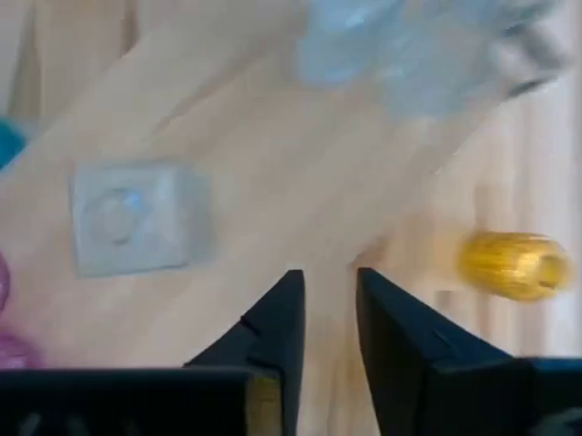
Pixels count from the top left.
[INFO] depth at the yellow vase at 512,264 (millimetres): 321
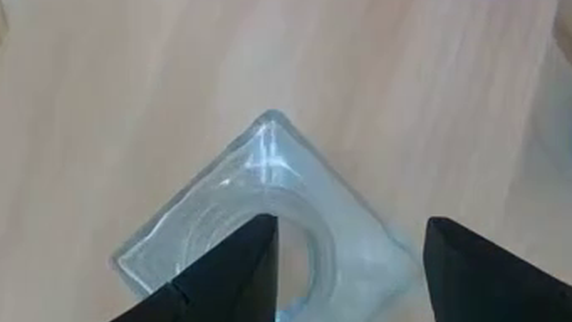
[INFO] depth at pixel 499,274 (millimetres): 77
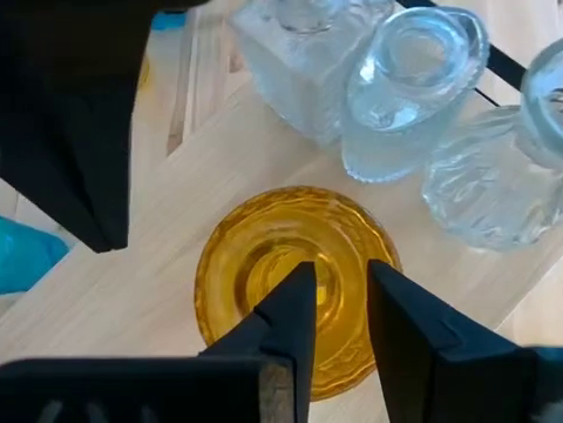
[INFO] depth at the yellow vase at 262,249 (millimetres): 123
